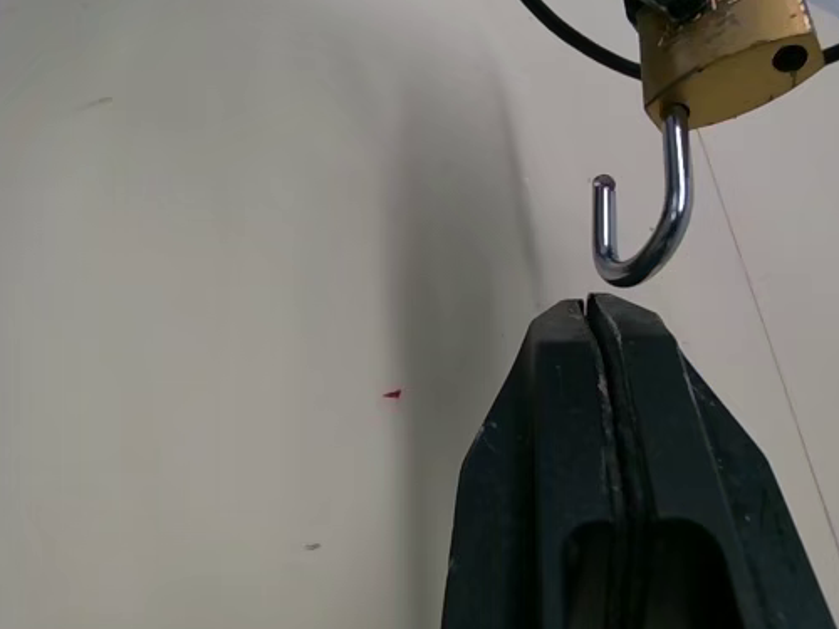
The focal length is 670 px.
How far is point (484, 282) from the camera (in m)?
0.29
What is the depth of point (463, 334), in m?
0.27
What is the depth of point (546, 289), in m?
0.31
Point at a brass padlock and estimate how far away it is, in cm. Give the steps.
Location: (720, 64)
Edge pixels: (641, 62), (806, 7)
Size in pixels = sqrt((806 - 641)^2 + (62 - 7)^2) = 174 px
Physical size ≈ 2.9 cm
Depth = focal length * physical size / size in pixels = 670 * 2.9 / 174 = 11.2 cm
